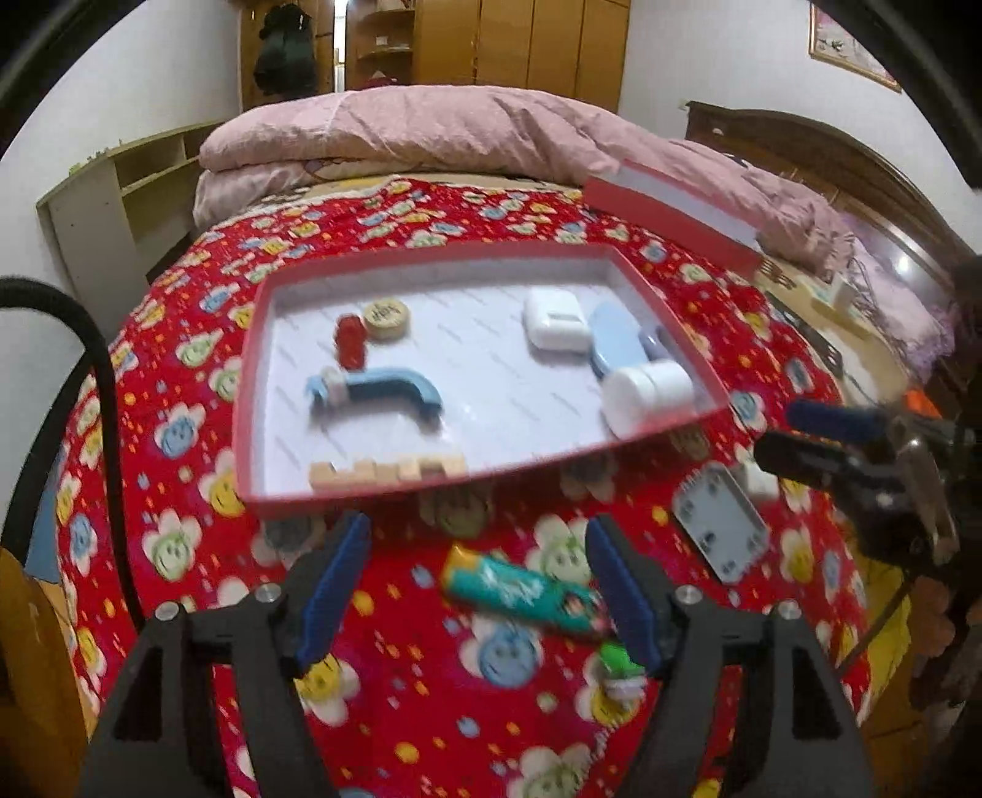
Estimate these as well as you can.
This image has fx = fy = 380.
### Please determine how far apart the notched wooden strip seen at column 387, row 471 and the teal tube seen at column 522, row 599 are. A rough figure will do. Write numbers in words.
Eighty-six millimetres

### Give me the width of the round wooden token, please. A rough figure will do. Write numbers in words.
Thirty millimetres

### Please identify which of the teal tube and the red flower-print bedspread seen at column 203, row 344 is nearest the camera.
The teal tube

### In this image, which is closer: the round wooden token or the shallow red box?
The shallow red box

